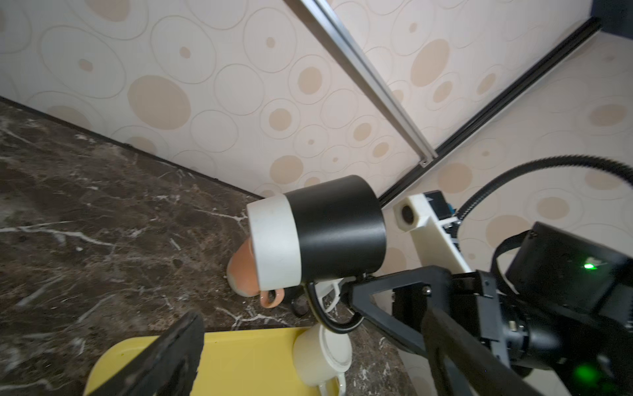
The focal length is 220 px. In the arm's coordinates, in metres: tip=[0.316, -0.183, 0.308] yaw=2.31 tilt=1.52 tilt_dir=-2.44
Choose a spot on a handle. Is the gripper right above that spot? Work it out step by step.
Handle: at (339, 327)
Where the gripper would land: below the picture
Error right in the picture ≈ 0.071 m
Error up in the picture ≈ 0.050 m
Picture right, in the arm's axes = (cos(yaw), sin(yaw)) = (cos(2.31), sin(2.31)) = (-0.674, 0.739)
Picture up, in the arm's axes = (-sin(yaw), cos(yaw)) = (-0.739, -0.674)
Move = error right · picture right + error up · picture up = 0.071 · (-0.674, 0.739) + 0.050 · (-0.739, -0.674) = (-0.085, 0.019) m
Goal = tip + move = (0.316, -0.183) + (-0.085, 0.019) = (0.231, -0.164) m
Length of the move = √((-0.085)² + 0.019²) = 0.087 m
Lined up (within 0.02 m)? 0.087 ≥ 0.02, so no
